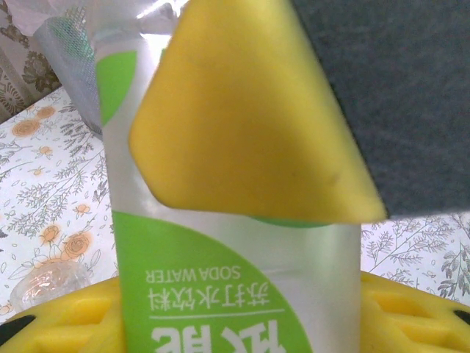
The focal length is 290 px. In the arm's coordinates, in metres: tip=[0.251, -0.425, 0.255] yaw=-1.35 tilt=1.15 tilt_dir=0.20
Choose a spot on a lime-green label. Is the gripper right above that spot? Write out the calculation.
Lime-green label: at (194, 298)
Spot straight below the gripper: (243, 281)
Error right in the image ~ -0.010 m
Error up in the image ~ -0.017 m
Image right, in the arm's axes = (cos(yaw), sin(yaw)) = (cos(-1.35), sin(-1.35)) = (0.219, -0.976)
Image up, in the arm's axes = (-sin(yaw), cos(yaw)) = (0.976, 0.219)
Move = error right * image right + error up * image up = -0.010 * (0.219, -0.976) + (-0.017) * (0.976, 0.219) = (-0.019, 0.006) m
Goal = tip + move = (0.251, -0.425) + (-0.019, 0.006) = (0.232, -0.419) m
Length of the move = sqrt((-0.019)**2 + 0.006**2) = 0.01992 m
Lined up (within 0.02 m)? 0.01992 < 0.02, so yes
